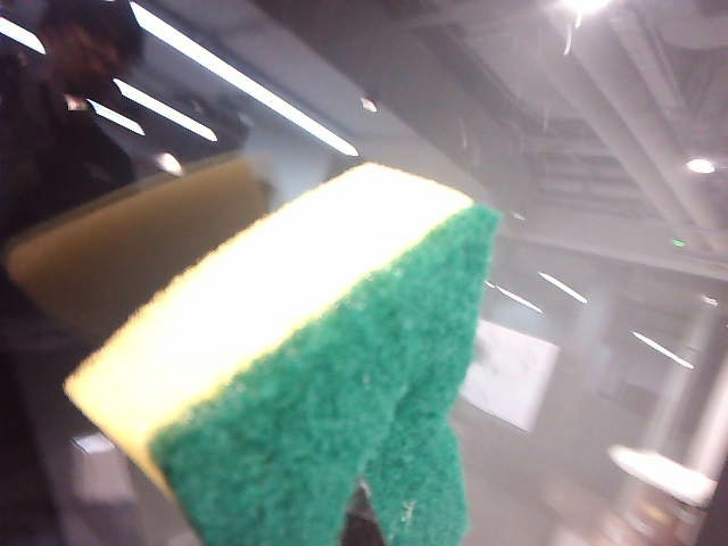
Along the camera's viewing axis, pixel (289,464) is 74 millimetres out.
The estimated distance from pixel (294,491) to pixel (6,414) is 1235 millimetres.
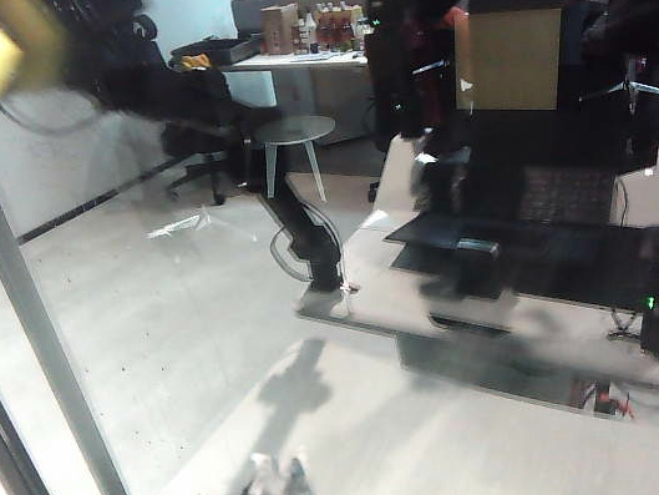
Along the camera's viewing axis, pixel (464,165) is 1387 millimetres out.
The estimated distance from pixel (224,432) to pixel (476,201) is 786 millimetres.
